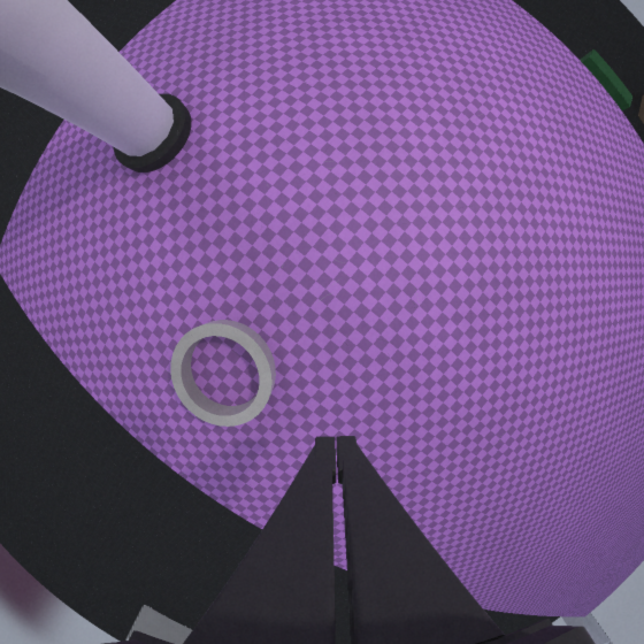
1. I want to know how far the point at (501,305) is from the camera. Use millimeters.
275
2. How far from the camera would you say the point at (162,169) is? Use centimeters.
25.6
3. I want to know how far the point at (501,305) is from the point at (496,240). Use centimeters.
6.6
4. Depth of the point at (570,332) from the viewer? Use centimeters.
27.9
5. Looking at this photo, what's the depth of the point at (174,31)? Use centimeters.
22.7
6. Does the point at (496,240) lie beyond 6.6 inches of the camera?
yep
